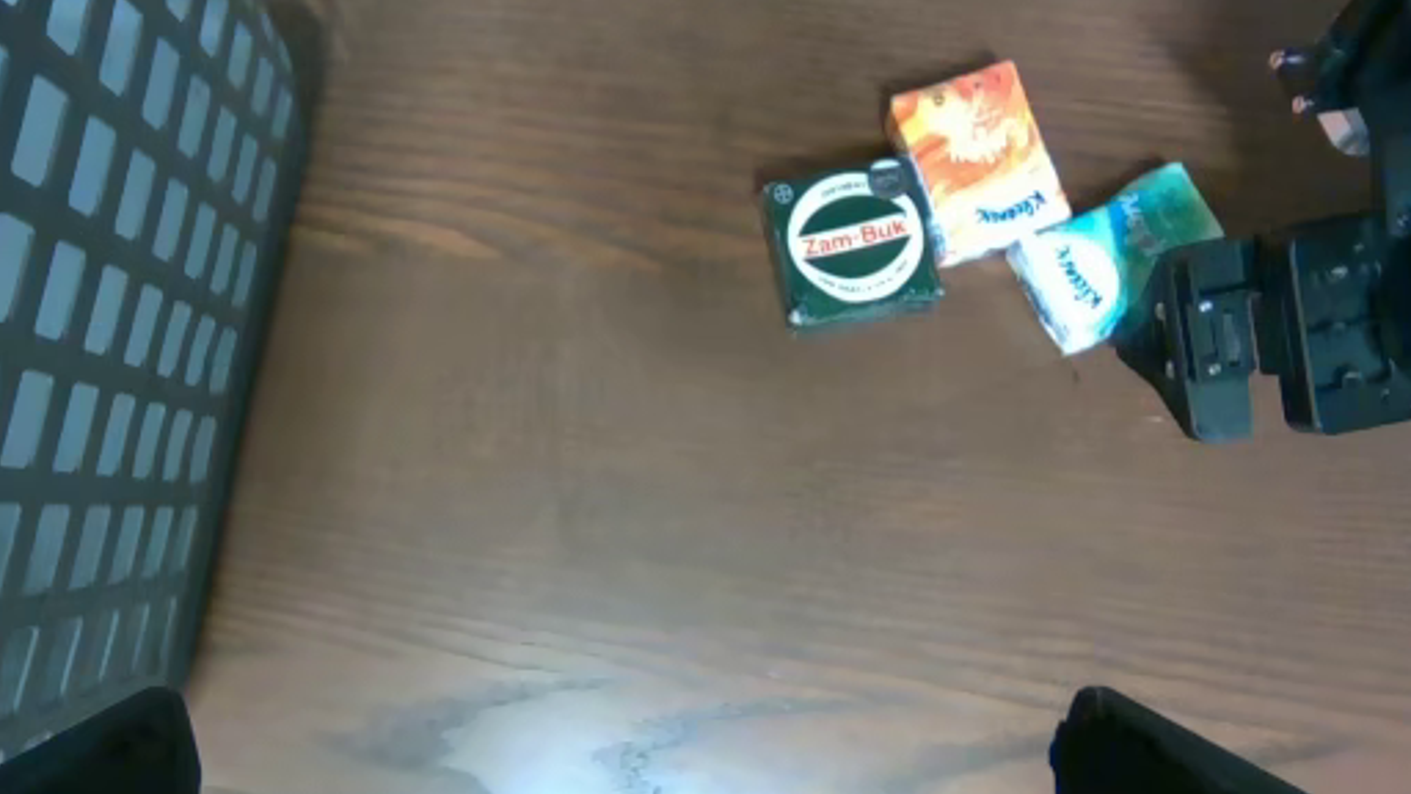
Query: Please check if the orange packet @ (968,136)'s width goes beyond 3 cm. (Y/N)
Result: Y
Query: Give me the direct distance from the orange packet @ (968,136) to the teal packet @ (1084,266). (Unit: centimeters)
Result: 7.1
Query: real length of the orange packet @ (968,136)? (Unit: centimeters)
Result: 7.2
